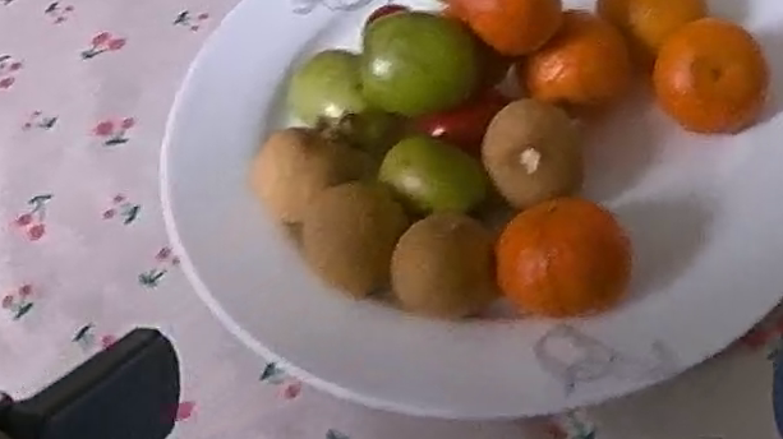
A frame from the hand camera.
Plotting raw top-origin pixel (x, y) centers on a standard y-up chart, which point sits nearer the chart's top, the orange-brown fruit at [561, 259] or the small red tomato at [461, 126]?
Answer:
The orange-brown fruit
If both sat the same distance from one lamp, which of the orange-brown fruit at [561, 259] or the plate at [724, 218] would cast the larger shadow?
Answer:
The plate
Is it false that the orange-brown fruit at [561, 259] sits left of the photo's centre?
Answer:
Yes
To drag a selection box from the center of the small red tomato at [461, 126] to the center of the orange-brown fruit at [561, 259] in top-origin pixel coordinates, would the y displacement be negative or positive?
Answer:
Positive
